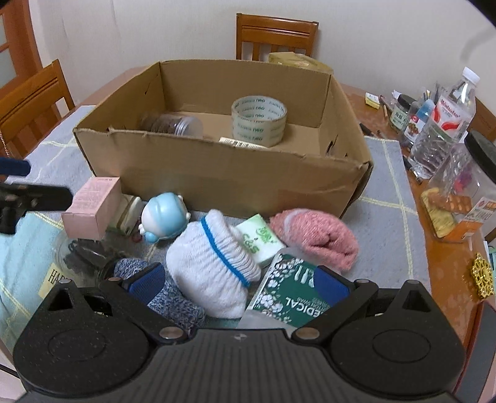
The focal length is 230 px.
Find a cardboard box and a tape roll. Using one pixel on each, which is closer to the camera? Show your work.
Cardboard box: pixel (319, 167), depth ≈ 16.7 cm
Tape roll: pixel (260, 126), depth ≈ 29.8 cm
Compare the depths: 16.7 < 29.8
Closer to the camera: cardboard box
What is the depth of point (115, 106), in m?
0.247
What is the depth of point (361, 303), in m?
0.069
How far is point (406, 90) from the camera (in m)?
0.871
